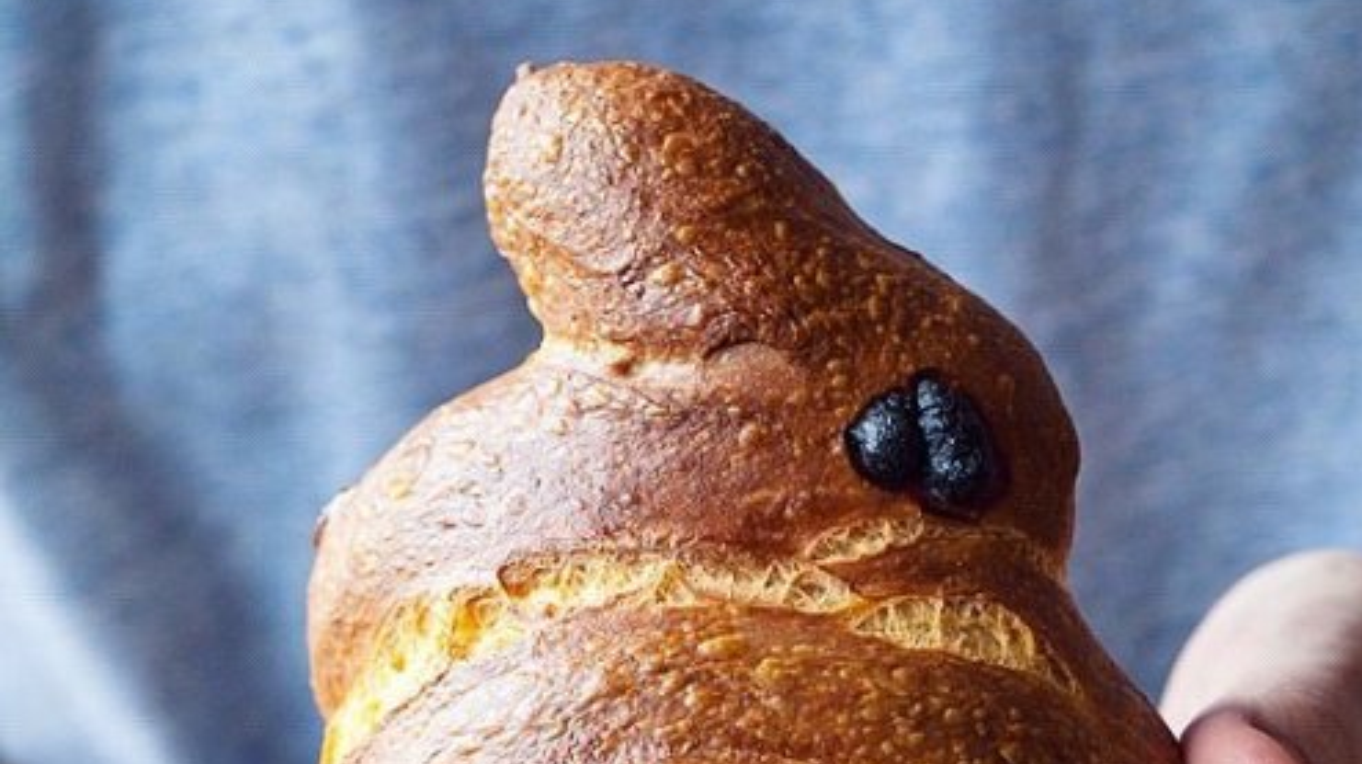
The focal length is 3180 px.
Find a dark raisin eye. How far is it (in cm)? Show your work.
Pixel: (927, 445)
Edges: (861, 409), (996, 486)
Apparent size = sqrt((996 - 861)**2 + (486 - 409)**2) = 155 px
True size ~ 2.0 cm
Distance from the camera = focal length * true size / apparent size = 3180 * 2.0 / 155 = 41.0 cm
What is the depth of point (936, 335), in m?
0.414
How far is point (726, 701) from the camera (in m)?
0.389
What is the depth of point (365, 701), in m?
0.423
